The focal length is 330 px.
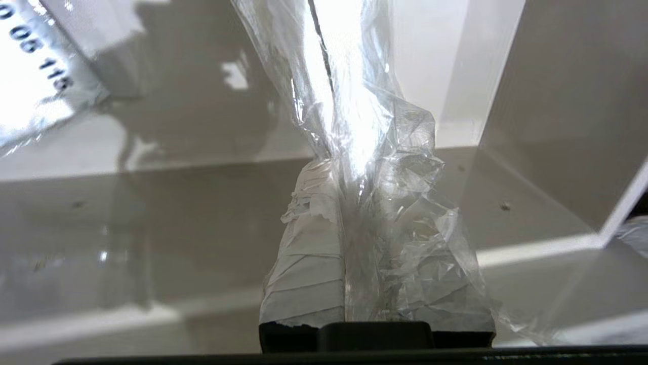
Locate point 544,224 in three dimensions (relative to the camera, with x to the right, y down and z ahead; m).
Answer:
(0.174, 0.032, 0.256)

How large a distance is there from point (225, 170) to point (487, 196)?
0.770 ft

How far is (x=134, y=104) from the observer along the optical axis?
257mm

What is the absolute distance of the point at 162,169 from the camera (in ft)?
0.936

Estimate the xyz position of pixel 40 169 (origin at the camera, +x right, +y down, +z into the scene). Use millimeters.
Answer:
(-234, -12, 264)

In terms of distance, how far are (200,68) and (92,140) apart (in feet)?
0.350

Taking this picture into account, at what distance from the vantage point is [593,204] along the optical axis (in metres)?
0.246

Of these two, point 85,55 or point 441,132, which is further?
point 441,132

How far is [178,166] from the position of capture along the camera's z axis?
289 mm

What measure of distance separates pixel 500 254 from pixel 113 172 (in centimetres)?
32.0

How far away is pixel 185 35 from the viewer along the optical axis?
0.241 metres

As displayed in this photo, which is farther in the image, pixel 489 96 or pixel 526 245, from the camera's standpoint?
pixel 489 96

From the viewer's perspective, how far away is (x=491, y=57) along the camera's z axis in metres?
0.312

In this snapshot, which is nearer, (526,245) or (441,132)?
(526,245)

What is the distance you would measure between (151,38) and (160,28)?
10 mm

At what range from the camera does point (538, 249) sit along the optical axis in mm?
239

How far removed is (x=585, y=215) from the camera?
0.251 meters

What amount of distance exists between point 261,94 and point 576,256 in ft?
0.911

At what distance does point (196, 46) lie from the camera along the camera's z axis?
24.6 cm

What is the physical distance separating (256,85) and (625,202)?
29.1 cm

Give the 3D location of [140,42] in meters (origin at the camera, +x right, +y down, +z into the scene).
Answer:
(-0.135, -0.104, 0.236)
